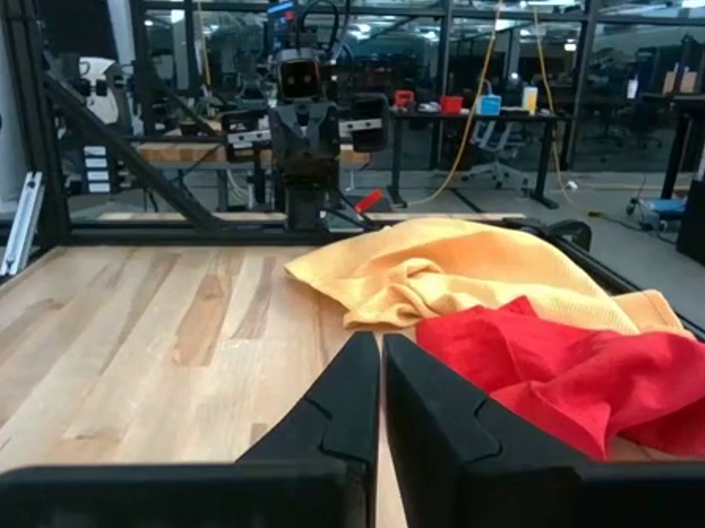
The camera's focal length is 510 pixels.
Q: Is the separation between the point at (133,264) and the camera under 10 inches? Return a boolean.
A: false
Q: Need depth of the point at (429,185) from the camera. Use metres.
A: around 4.498 metres
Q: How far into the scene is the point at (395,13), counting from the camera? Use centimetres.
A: around 414.9 centimetres
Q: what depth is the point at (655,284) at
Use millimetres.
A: around 2866 millimetres
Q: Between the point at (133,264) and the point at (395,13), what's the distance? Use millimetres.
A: around 4093 millimetres
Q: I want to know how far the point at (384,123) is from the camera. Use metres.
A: around 0.583 metres
